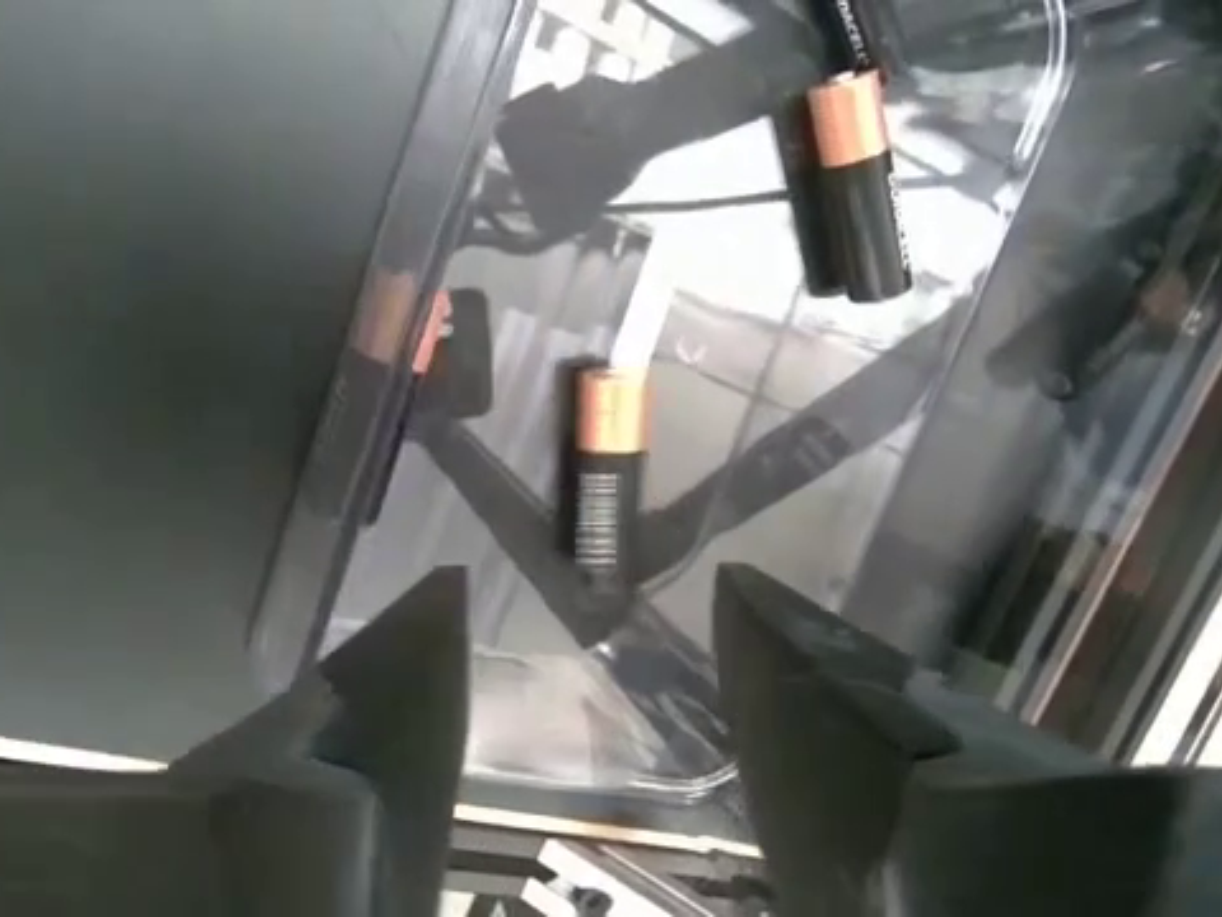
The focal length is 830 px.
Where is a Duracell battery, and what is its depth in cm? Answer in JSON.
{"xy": [846, 100], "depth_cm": 17.8}
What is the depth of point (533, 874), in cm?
21.5
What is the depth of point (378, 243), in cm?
16.5
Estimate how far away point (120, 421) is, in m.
0.160
